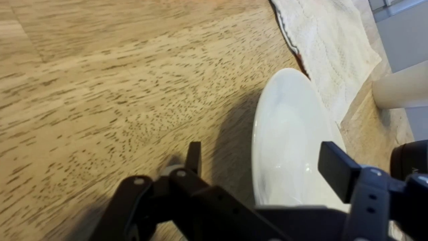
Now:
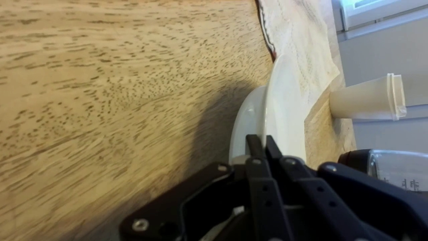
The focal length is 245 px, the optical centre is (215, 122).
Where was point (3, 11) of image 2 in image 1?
[26, 79]
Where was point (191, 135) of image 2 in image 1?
[215, 157]
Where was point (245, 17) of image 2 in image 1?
[261, 25]
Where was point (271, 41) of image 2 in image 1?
[293, 44]
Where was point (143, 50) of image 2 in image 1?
[157, 84]
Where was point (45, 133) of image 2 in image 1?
[73, 180]
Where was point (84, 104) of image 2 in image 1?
[106, 148]
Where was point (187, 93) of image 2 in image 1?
[206, 117]
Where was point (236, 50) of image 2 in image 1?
[255, 61]
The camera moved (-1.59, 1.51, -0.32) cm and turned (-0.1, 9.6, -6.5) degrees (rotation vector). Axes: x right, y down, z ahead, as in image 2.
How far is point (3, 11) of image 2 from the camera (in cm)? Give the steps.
In image 1: (26, 79)
Lens distortion: small
With the camera's turn undone = (26, 79) rotated by (0.1, -9.6, 6.5) degrees = (-42, 44)
Shift in x = -42 - 3 = -45 px
Pixels from centre = -42 - 215 = -257 px
Depth = (focal length * move right - pixels from centre * move ahead) / shift = (245 * (-1.59) - (-257) * (-0.32)) / (-45) = (-389.55 - 82.24) / (-45) = -471.79 / (-45) = 10.5 cm
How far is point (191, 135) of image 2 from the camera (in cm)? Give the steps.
In image 1: (215, 157)
Lens distortion: small
With the camera's turn undone = (215, 157) rotated by (0.1, -9.6, 6.5) degrees = (170, 155)
Shift in x = 170 - 191 = -21 px
Pixels from centre = 170 - 215 = -45 px
Depth = (focal length * move right - pixels from centre * move ahead) / shift = (245 * (-1.59) - (-45) * (-0.32)) / (-21) = (-389.55 - 14.4) / (-21) = -403.95 / (-21) = 19.2 cm
